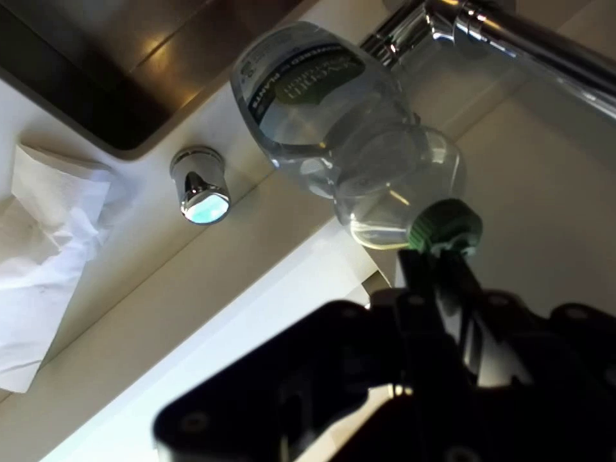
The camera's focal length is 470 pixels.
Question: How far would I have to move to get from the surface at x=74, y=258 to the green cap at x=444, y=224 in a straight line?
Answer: Roughly 32 cm.

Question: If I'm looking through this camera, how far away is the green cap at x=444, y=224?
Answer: I'd estimate 18 cm.

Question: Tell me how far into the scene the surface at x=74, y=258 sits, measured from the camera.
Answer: Estimated at 39 cm.

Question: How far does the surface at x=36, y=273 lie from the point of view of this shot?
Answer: It's 39 cm away.

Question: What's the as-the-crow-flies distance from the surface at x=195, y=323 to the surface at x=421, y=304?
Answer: It comes to 33 cm.

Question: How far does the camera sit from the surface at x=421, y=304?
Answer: Close to 12 cm.

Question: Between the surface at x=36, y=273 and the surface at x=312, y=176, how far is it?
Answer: They're about 27 cm apart.

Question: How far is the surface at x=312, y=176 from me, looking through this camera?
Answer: I'd say 24 cm.

